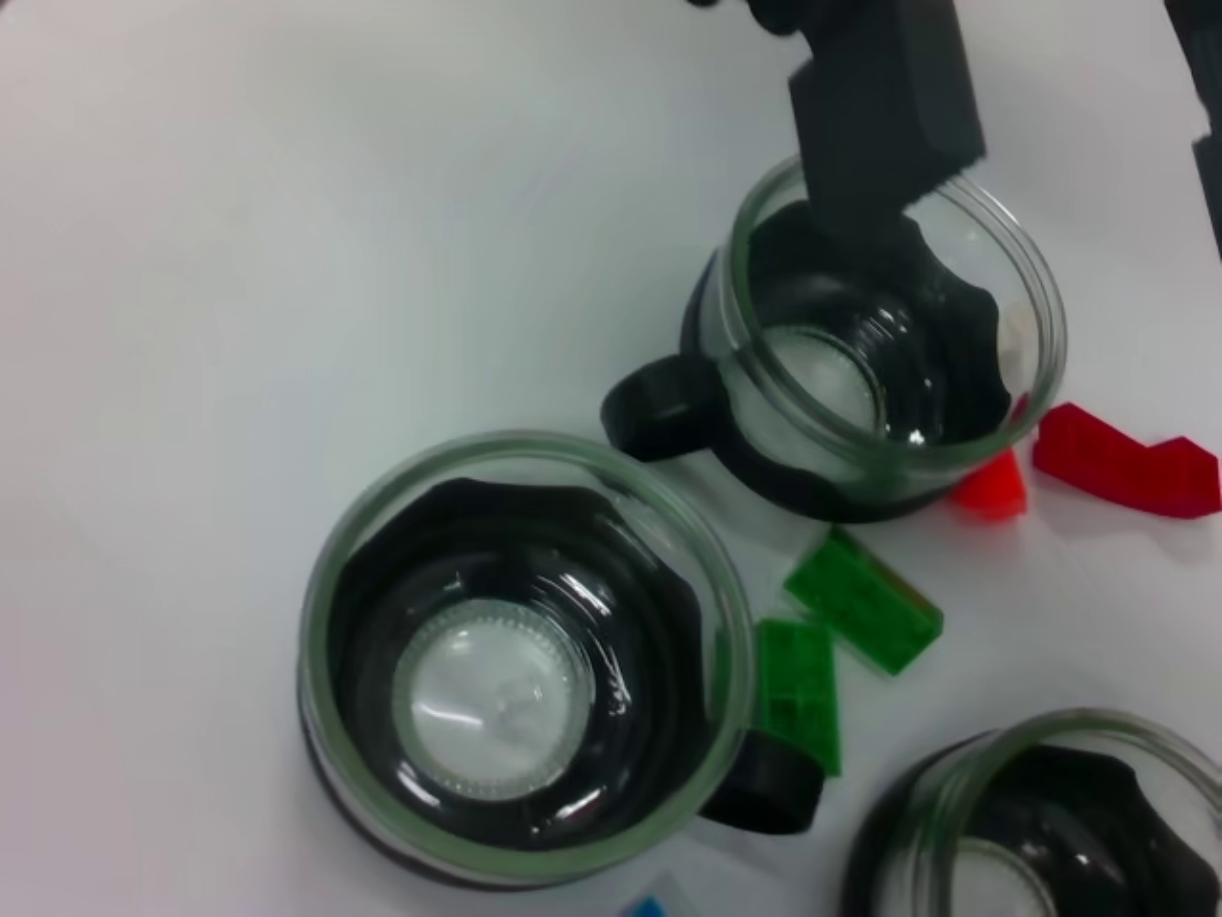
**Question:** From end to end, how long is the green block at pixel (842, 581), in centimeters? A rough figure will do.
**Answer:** ~3 centimeters

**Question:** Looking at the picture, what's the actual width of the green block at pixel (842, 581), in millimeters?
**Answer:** ~18 millimeters

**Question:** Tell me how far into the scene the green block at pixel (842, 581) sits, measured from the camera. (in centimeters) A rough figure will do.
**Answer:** ~26 centimeters

